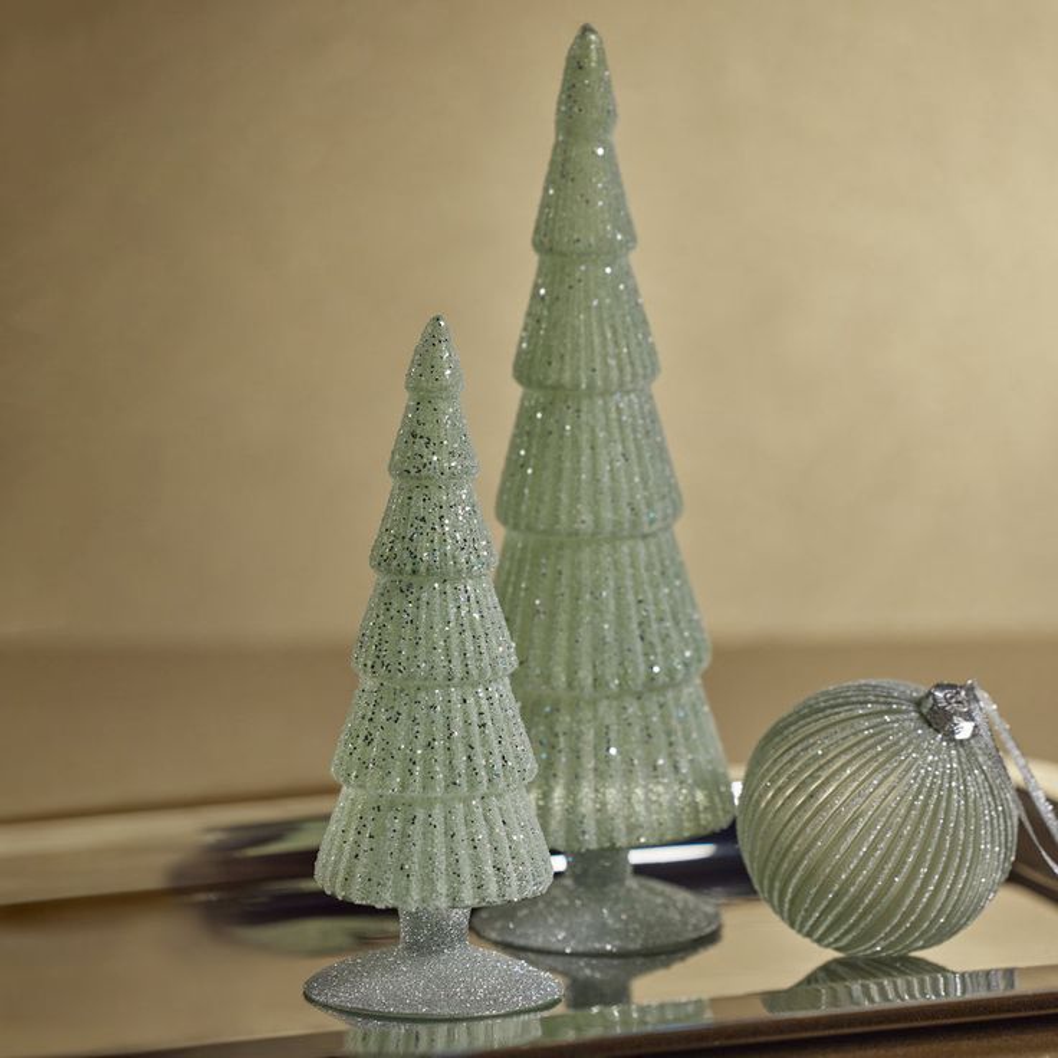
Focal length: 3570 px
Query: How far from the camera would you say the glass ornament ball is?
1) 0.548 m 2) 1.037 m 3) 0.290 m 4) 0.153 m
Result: 2) 1.037 m
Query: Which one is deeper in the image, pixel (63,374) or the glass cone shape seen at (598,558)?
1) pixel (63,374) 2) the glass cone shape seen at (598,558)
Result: 1) pixel (63,374)
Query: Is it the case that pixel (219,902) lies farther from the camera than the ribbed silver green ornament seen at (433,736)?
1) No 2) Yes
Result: 2) Yes
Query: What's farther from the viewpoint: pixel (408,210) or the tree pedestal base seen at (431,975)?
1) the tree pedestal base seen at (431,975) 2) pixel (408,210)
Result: 2) pixel (408,210)
